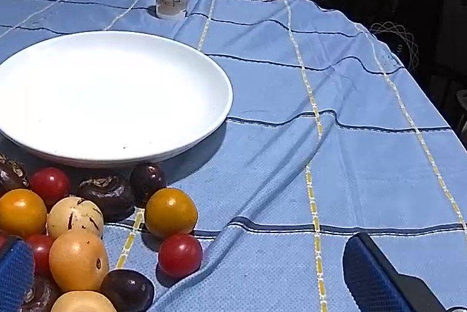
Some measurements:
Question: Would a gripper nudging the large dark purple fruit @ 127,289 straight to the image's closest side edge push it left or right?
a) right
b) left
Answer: b

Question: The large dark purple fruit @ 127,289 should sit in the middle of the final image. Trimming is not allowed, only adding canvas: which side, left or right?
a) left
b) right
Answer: a

